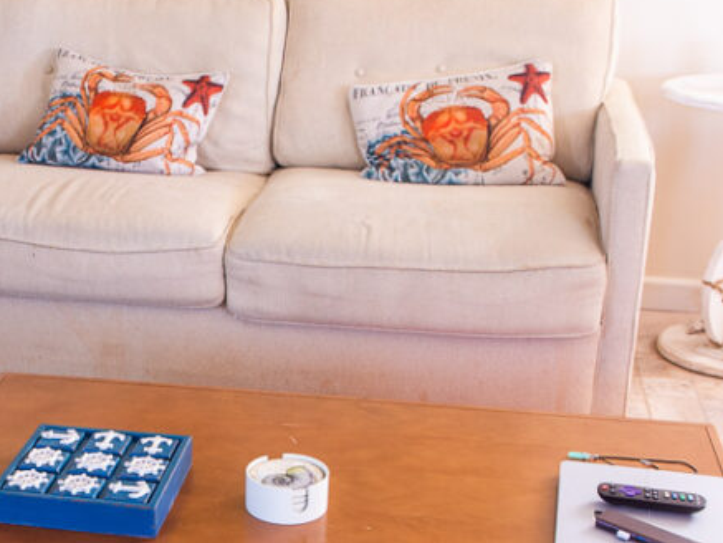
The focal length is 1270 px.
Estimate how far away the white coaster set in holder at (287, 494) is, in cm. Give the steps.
Edges: (243, 490), (329, 490)
Physical size across the view ≈ 11.4 cm
Size in pixels = 329 - 243 = 86 px
Depth = focal length × physical size / size in pixels = 1270 × 11.4 / 86 = 168.3 cm
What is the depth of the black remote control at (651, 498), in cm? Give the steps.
Edges: (597, 492), (705, 504)
Physical size across the view ≈ 14.2 cm
Size in pixels = √((705 - 597)² + (504 - 492)²) = 109 px
Depth = focal length × physical size / size in pixels = 1270 × 14.2 / 109 = 165.4 cm
